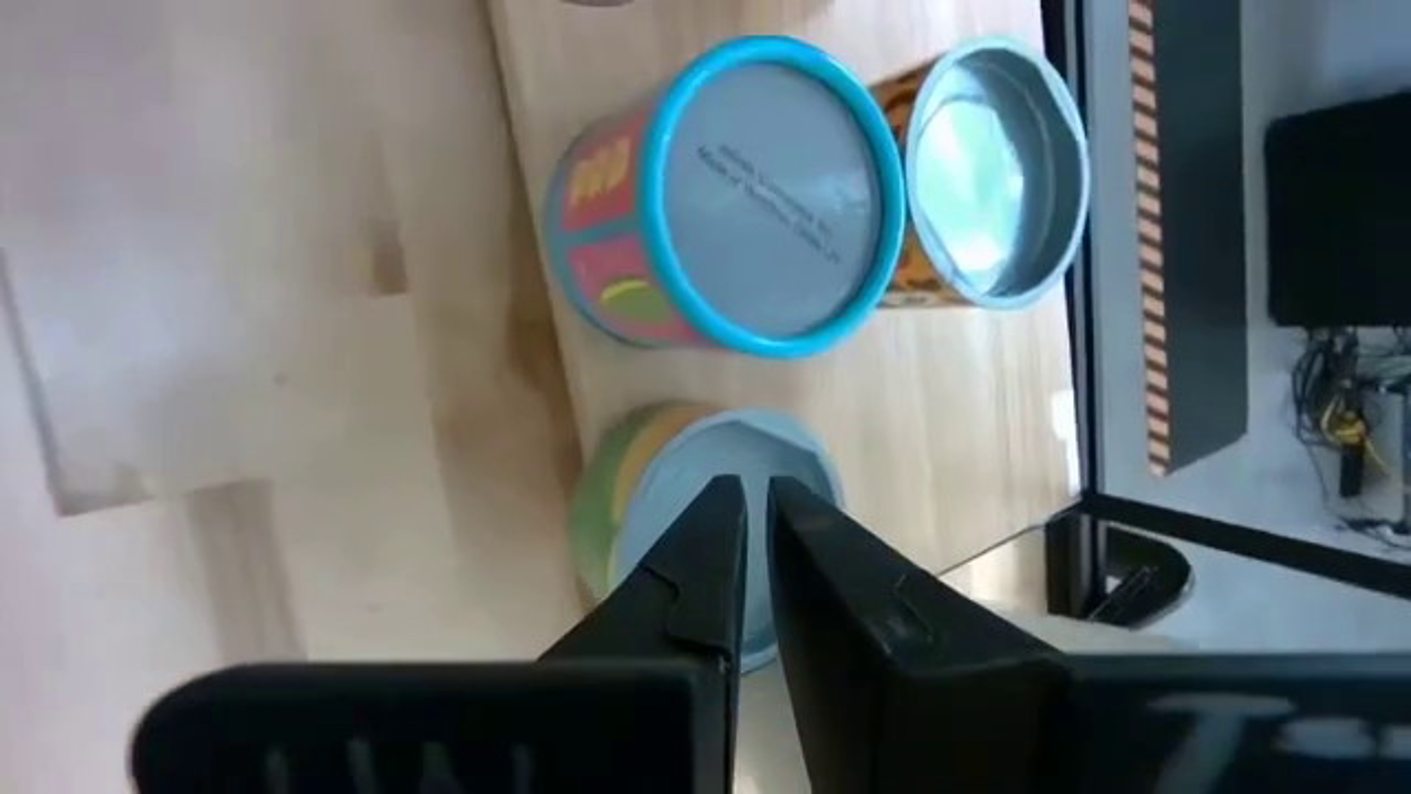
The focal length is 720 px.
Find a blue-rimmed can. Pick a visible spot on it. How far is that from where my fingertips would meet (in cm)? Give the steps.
Where the fingertips would meet: at (766, 521), depth ~ 10.9 cm
Blue-rimmed can: at (728, 197), depth ~ 14.4 cm
Forward = object depth - fingertip depth = 14.4 - 10.9 = 3.5 cm
Right of the fingertips ~ -0.4 cm
Down from the fingertips ~ -5.9 cm
Total distance = sqrt(forward**2 + right**2 + down**2) = sqrt(3.5**2 + (-0.4)**2 + (-5.9)**2) = 6.9 cm
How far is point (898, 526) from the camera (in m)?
0.247
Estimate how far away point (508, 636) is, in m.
0.230
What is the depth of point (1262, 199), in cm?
191.1
